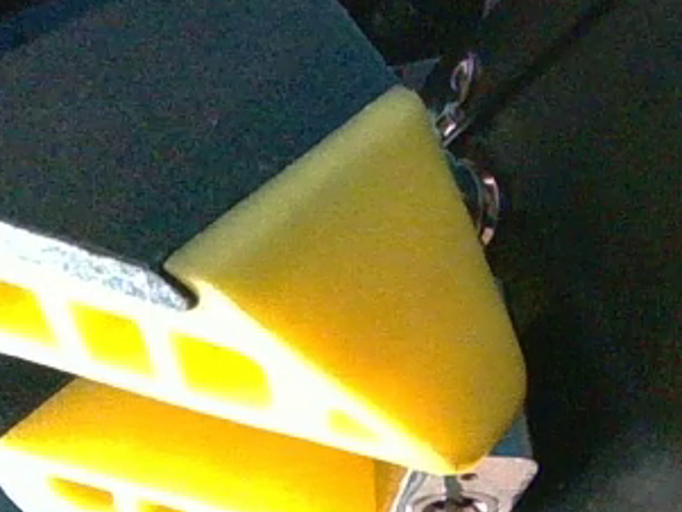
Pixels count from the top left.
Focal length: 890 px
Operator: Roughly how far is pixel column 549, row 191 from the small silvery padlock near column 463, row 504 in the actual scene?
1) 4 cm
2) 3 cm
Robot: 1
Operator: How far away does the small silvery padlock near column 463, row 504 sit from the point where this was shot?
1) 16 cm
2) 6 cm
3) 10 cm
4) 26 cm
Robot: 3
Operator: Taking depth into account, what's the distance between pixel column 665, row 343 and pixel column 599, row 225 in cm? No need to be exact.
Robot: 2 cm
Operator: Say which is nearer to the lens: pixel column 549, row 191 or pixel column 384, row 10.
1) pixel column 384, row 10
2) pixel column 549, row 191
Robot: 2
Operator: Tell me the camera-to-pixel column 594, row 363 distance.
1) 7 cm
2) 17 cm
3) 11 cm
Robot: 3
